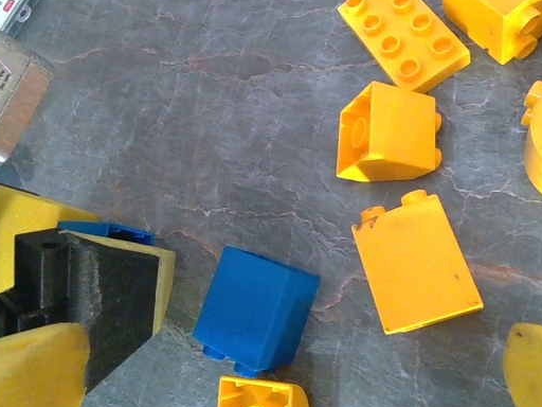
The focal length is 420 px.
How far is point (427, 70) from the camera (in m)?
0.177
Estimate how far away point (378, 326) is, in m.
0.164
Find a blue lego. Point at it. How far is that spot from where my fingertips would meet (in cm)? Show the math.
Where the fingertips would meet: pixel (297, 344), depth ≈ 9.3 cm
Blue lego: pixel (259, 300), depth ≈ 15.4 cm
Forward = object depth − fingertip depth = 15.4 − 9.3 = 6.1 cm
Right of the fingertips ≈ -1.4 cm
Down from the fingertips ≈ 0.7 cm
Total distance = √(forward² + right² + down²) = √(6.1² + (-1.4)² + 0.7²) = 6.3 cm
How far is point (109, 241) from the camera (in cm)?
16.8
